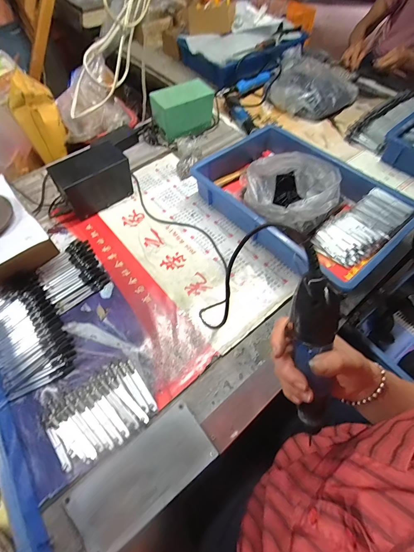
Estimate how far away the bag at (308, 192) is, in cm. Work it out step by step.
Endpoints: (243, 194), (340, 194)
Physical span ≈ 21.7 cm
Span in pixels = 340 - 243 = 97 px
Focal length ≈ 280 px
Depth = focal length · physical span / span in pixels = 280 · 21.7 / 97 = 62.6 cm
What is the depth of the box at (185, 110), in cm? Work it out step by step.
Endpoints: (152, 115), (214, 96)
Physical span ≈ 19.3 cm
Span in pixels = √((214 - 152)² + (115 - 96)²) = 65 px
Depth = focal length · physical span / span in pixels = 280 · 19.3 / 65 = 83.1 cm
